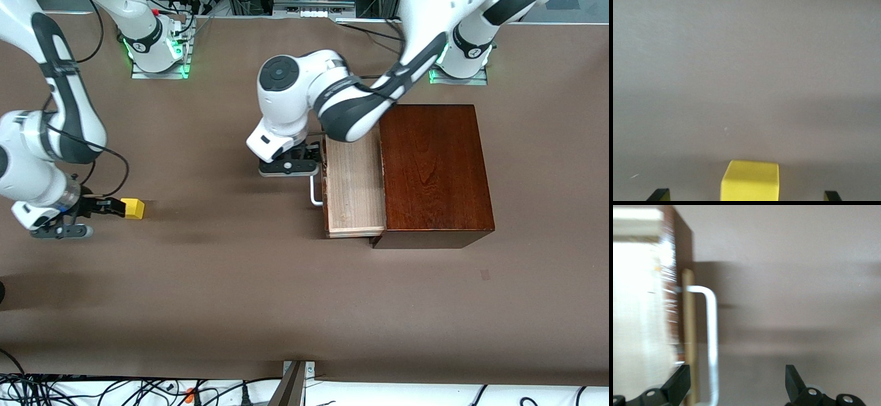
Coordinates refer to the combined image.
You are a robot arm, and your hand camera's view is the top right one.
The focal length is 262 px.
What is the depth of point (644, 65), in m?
0.25
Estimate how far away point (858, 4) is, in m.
0.24
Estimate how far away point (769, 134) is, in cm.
26.2
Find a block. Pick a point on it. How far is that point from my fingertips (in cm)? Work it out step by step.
Where the fingertips would meet: at (749, 197), depth ≈ 16.4 cm
Block: at (750, 197), depth ≈ 22.1 cm
Ahead = object depth - fingertip depth = 22.1 - 16.4 = 5.7 cm
Right of the fingertips ≈ -0.3 cm
Down from the fingertips ≈ 2.1 cm
Total distance = √(ahead² + right² + down²) = √(5.7² + (-0.3)² + 2.1²) = 6.1 cm
